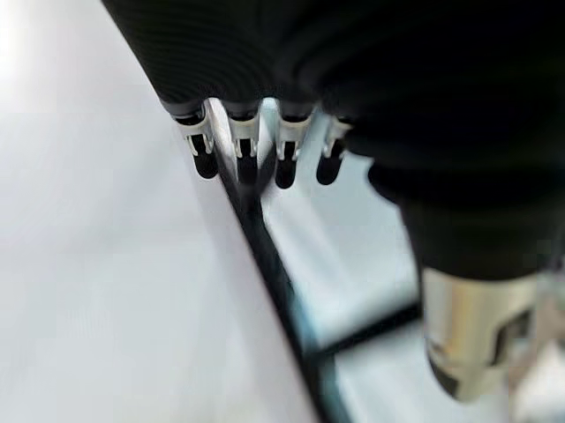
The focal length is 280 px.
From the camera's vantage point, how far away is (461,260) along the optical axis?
2.59 inches

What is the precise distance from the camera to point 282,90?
0.08 metres

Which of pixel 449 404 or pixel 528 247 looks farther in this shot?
pixel 449 404

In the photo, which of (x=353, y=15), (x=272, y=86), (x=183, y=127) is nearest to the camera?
(x=353, y=15)

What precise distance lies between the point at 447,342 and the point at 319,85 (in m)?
0.09

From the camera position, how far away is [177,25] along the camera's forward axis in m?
0.06

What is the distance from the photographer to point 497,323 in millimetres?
75

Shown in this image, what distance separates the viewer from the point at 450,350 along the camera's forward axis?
3.50 inches

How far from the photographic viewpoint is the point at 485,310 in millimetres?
73

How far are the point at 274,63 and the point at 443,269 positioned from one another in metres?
0.07

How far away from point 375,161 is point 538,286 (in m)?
0.12

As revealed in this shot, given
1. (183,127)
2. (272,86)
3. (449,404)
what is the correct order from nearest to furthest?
(272,86) → (183,127) → (449,404)

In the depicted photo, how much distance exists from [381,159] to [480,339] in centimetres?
6.2

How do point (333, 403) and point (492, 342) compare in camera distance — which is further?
point (333, 403)

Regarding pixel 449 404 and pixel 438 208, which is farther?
pixel 449 404

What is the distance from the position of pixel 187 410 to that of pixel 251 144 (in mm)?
195

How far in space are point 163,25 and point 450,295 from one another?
0.311ft

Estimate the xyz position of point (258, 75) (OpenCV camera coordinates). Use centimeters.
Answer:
(-0.8, -4.0, 7.2)

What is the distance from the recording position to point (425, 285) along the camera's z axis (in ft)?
0.26

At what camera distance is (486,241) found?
0.06 meters

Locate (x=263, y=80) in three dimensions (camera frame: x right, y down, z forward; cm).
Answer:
(-0.7, -4.0, 7.4)

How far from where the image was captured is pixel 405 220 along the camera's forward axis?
0.08 meters

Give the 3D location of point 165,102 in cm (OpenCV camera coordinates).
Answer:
(-3.9, -4.0, 8.8)
